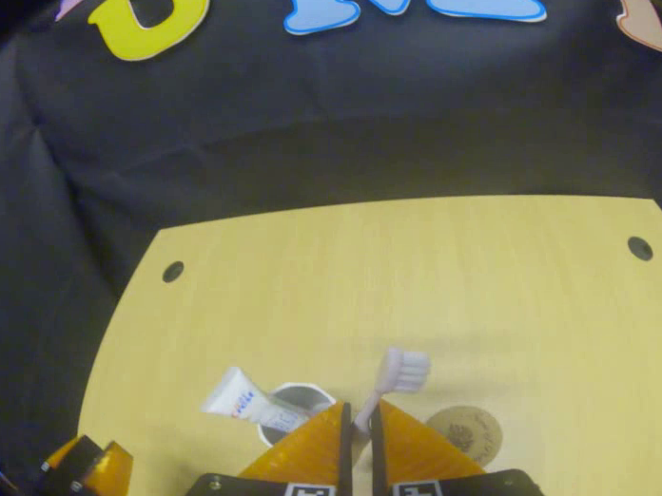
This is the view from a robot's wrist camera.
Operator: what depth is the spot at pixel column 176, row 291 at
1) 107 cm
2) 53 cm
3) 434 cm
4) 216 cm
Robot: 2
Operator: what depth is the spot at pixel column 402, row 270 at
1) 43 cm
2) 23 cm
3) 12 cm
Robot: 1
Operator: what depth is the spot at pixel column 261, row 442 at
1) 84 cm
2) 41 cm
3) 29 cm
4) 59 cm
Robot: 3
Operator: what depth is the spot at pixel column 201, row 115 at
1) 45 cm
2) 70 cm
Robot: 1
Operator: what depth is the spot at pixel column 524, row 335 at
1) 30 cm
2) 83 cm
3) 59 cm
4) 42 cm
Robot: 1
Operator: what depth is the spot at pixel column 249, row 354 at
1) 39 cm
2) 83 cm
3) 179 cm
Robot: 1
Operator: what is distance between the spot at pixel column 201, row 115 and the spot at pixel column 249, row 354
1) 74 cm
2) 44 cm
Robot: 2
